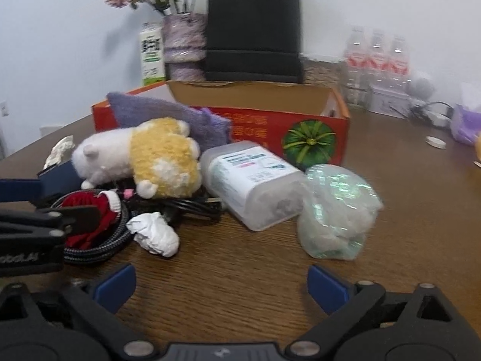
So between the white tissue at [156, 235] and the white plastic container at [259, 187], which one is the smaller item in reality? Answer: The white tissue.
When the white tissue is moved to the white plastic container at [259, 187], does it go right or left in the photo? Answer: Right.
